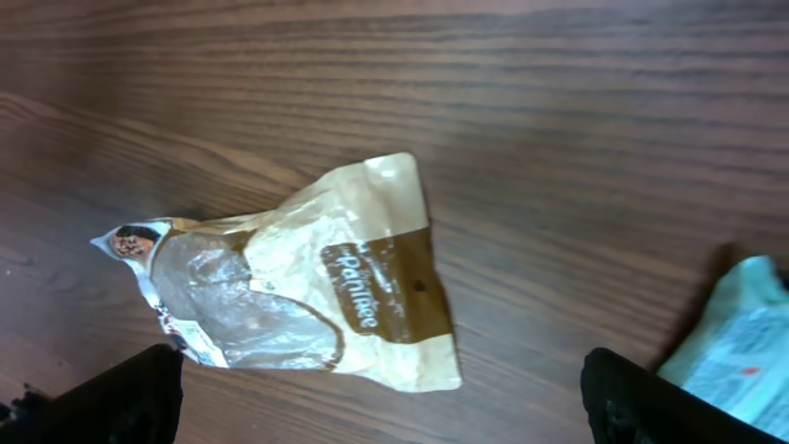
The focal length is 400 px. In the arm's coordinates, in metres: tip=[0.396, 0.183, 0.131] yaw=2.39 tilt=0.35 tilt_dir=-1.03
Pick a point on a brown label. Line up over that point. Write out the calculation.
Brown label: at (385, 279)
Going straight down, the gripper lands at: (475, 206)
Offset right in the image ≈ -0.045 m
Offset up in the image ≈ -0.044 m
Image right, in the arm's axes = (cos(yaw), sin(yaw)) = (cos(2.39), sin(2.39)) = (-0.731, 0.683)
Image up, in the arm's axes = (-sin(yaw), cos(yaw)) = (-0.683, -0.731)
Move = offset right × image right + offset up × image up = -0.045 × (-0.731, 0.683) + (-0.044) × (-0.683, -0.731) = (0.063, 0.001) m
Goal = tip + move = (0.396, 0.183) + (0.063, 0.001) = (0.459, 0.184) m
Length of the move = √(0.063² + 0.001²) = 0.063 m
Lined up before the move (within 0.02 m)? 0.063 ≥ 0.02, so no
